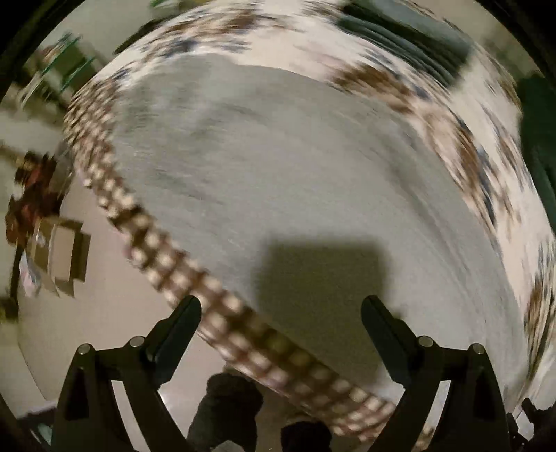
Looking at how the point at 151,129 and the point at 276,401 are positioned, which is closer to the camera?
the point at 151,129

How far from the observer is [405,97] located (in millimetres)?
250

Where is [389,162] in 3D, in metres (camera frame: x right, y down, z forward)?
(0.123, -0.078, 0.203)

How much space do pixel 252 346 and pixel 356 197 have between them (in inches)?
7.18

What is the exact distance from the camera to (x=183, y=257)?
203 mm

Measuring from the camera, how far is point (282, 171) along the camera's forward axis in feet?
0.670

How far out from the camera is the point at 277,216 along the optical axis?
195mm

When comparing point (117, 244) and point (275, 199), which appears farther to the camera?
point (117, 244)

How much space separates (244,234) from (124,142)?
0.710 feet

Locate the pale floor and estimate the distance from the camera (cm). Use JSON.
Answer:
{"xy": [104, 313], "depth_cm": 70.9}

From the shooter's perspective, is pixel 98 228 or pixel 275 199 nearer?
pixel 275 199

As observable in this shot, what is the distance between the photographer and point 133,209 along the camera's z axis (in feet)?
0.695

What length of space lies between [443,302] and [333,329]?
0.131 meters

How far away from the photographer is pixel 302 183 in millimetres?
201

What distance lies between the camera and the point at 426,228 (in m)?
0.190

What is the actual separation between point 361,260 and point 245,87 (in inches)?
9.58

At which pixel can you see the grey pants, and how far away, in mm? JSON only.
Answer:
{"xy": [295, 174], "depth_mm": 204}

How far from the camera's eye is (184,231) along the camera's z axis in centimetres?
19.8

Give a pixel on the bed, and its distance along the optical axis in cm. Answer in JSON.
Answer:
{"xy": [400, 87], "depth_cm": 25.5}

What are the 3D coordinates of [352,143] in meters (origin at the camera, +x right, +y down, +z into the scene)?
(0.080, -0.097, 0.206)
